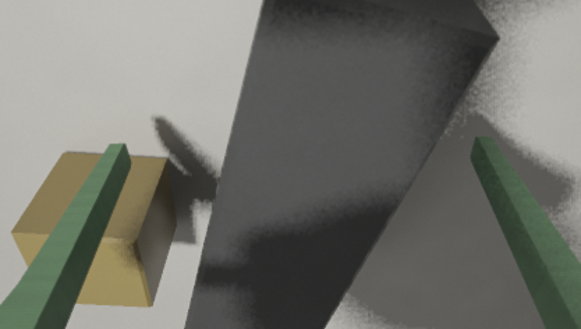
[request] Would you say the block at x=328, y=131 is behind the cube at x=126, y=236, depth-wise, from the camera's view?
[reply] No.
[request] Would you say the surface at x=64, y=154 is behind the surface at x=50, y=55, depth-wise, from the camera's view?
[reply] Yes.
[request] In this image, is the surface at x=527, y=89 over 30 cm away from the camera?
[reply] No.
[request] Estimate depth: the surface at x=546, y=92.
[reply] Around 11.3 cm.
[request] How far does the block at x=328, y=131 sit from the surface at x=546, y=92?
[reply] Around 7.1 cm.
